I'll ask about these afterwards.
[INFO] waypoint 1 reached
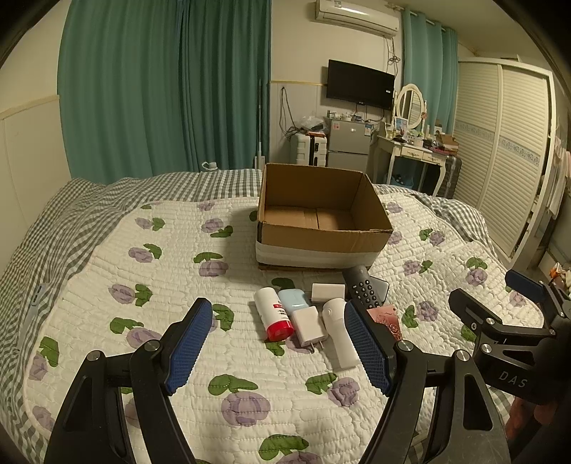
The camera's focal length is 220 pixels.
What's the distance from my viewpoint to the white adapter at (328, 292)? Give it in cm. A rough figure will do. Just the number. 32
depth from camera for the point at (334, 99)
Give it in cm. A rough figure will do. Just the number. 181
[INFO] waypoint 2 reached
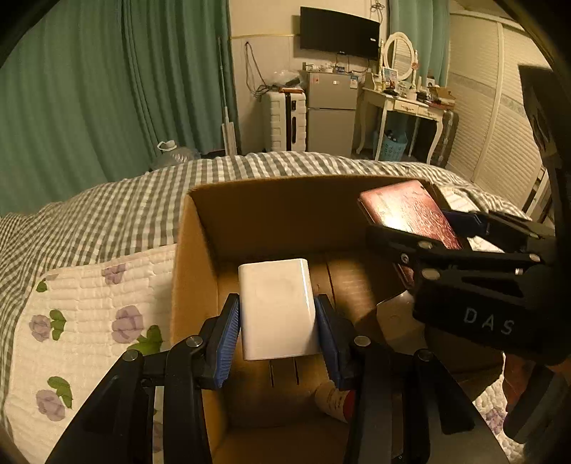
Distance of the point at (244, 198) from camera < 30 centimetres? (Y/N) Y
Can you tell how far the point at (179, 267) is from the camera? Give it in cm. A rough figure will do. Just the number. 12
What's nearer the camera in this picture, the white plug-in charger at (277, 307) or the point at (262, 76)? white plug-in charger at (277, 307)
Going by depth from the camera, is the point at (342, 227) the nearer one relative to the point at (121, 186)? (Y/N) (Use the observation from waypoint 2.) Y
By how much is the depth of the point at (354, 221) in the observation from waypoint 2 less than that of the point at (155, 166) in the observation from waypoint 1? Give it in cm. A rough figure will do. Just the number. 130
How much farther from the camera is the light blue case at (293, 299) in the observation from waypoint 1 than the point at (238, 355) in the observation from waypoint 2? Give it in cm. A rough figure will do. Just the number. 15
